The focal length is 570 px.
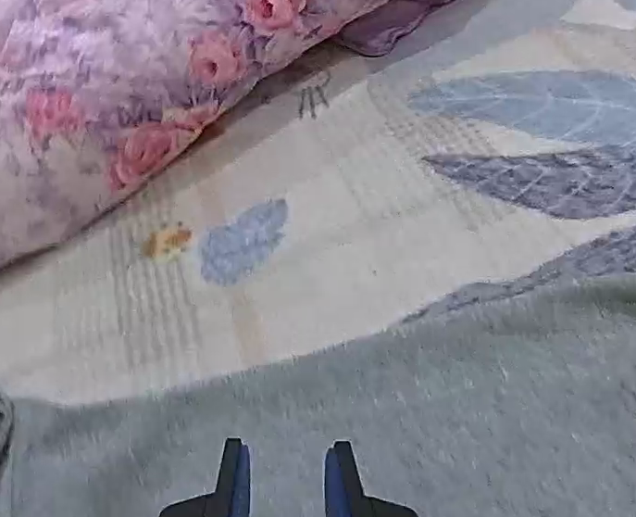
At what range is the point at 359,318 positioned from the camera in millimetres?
314

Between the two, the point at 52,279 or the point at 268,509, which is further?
the point at 52,279

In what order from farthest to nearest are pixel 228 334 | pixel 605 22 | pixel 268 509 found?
pixel 605 22 > pixel 228 334 > pixel 268 509

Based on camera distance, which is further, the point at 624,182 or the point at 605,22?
the point at 605,22

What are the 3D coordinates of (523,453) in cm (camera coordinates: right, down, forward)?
(9.7, 8.8, 24.4)

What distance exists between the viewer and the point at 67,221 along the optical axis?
0.41 meters

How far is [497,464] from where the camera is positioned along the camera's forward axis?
24.3cm

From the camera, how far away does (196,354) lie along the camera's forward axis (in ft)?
1.06

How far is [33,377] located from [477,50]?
1.441 ft

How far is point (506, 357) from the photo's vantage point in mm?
280

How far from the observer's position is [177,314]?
13.60 inches

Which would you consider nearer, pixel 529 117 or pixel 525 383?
pixel 525 383

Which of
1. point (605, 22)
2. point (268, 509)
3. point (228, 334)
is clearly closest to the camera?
point (268, 509)

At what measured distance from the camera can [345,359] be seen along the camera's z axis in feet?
0.97

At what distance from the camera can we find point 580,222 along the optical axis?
0.33 metres

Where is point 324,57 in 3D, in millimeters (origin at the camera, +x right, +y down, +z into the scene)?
(8, -182, 496)

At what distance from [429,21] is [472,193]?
9.19 inches

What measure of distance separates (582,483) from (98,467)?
25.1 centimetres

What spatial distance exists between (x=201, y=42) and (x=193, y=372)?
242mm

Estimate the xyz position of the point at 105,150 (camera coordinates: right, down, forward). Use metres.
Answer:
(-0.154, -0.082, 0.395)

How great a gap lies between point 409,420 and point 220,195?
0.713ft

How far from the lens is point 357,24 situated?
0.49 metres

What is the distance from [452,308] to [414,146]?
14.2 cm
